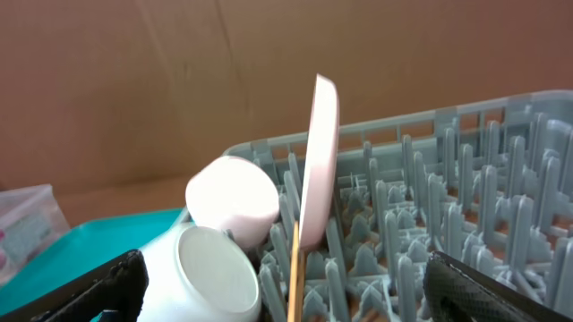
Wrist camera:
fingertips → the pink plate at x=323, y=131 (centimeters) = 16
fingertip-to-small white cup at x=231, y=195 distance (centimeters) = 24
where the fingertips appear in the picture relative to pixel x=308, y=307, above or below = above
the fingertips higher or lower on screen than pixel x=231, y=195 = lower
